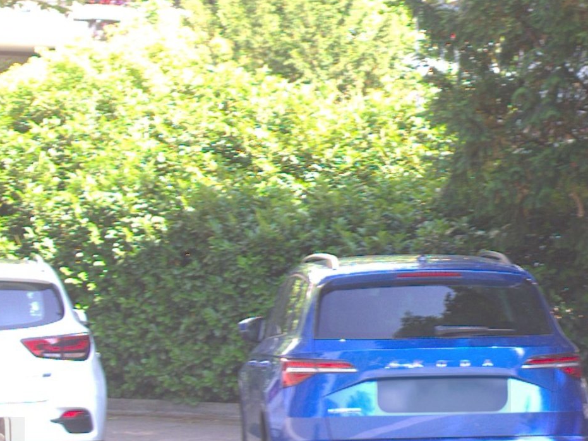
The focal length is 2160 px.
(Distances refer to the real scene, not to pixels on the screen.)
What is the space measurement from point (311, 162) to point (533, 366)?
1198 cm

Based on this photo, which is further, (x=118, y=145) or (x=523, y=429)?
(x=118, y=145)

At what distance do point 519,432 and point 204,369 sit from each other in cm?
934

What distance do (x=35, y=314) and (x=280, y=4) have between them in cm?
3003

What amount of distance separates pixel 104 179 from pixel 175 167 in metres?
2.23

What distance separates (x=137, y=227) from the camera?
68.6ft

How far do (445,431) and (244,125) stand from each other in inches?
503

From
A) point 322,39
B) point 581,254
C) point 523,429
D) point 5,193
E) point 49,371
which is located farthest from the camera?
point 322,39

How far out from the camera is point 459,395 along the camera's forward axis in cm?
1134

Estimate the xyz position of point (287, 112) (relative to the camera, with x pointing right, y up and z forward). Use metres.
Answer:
(-0.07, 1.21, 24.39)

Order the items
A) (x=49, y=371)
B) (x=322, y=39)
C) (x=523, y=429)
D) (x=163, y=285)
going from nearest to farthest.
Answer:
(x=523, y=429), (x=49, y=371), (x=163, y=285), (x=322, y=39)

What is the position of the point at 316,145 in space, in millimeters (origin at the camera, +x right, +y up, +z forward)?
(243, 784, 22950)

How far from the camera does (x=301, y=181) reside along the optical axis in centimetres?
2252

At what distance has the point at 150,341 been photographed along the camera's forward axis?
68.2 ft

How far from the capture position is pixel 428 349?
1129 cm

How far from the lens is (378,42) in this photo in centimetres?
4355

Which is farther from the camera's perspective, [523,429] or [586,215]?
[586,215]

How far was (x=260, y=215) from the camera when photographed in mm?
20427

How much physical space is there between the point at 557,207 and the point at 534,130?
1968 mm

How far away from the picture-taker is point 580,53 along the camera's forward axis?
53.7 feet

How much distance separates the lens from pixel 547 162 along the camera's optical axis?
57.6ft

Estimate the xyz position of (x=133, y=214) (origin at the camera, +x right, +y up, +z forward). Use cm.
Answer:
(-157, 6, 2132)
